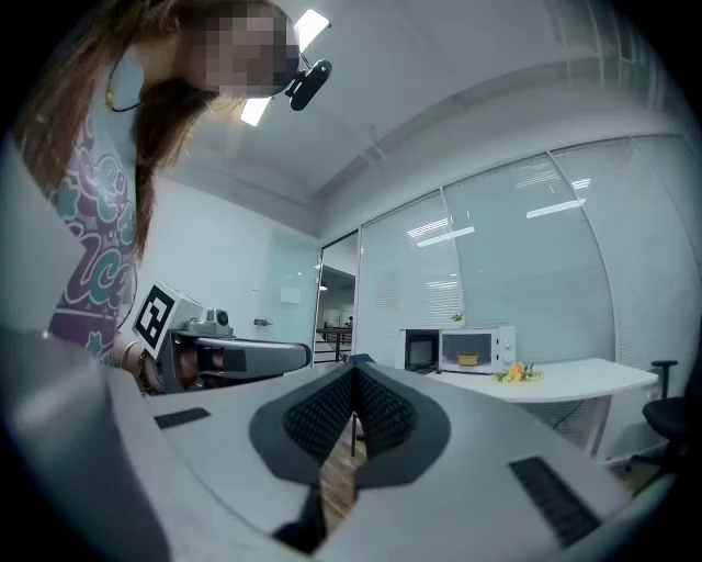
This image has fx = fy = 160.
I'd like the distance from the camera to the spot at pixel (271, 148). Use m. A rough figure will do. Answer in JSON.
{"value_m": 1.87}
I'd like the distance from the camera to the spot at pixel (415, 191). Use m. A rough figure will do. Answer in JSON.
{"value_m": 1.57}
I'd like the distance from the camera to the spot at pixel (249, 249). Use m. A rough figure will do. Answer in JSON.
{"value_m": 1.92}
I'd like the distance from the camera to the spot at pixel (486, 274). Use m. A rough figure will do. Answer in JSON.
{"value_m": 0.98}
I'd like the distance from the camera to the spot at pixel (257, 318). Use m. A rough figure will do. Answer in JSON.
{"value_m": 1.84}
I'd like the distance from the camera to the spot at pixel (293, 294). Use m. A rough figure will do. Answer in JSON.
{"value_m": 2.22}
